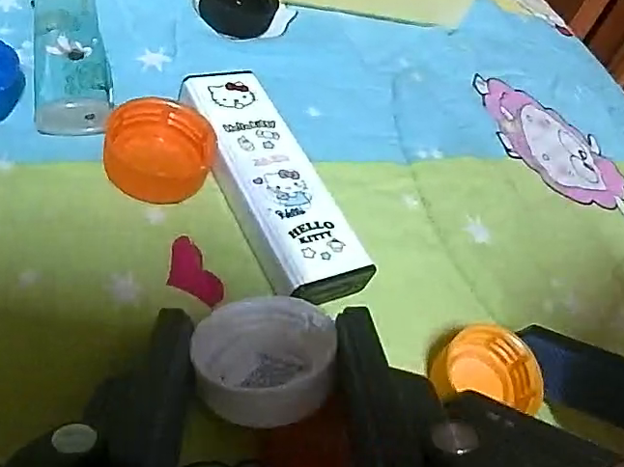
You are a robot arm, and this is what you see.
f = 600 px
Question: From the camera's point of view, does the black cap near (241,2) need to move closer or farther to get to the white cap near (265,371)?
Answer: Closer.

Question: Imagine the robot picked up the white cap near (265,371) and placed it at the pale blue lighter. Would it have moved the object closer to the camera or farther from the camera?
Answer: Farther.

Question: Determine whether the orange cap near (158,150) must move left or right to become horizontally centred in the image.
Answer: Right.

